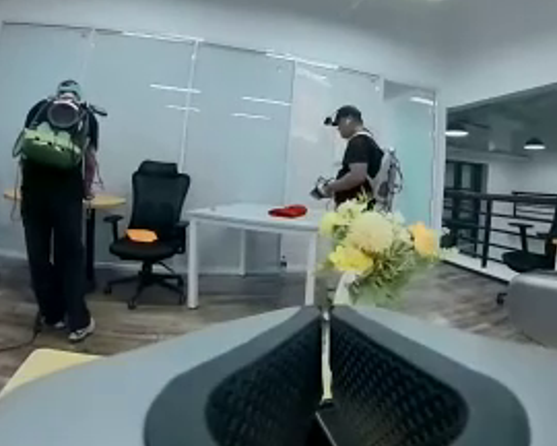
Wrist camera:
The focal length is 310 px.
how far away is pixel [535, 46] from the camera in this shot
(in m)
2.09
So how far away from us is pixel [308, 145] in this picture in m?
3.19
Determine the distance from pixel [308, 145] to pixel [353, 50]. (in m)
1.31
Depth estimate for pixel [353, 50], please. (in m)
3.17
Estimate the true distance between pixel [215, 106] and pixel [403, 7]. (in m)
2.80
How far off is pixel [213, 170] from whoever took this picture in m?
3.01
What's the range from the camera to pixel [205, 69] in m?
2.84
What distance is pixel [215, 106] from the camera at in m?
2.92
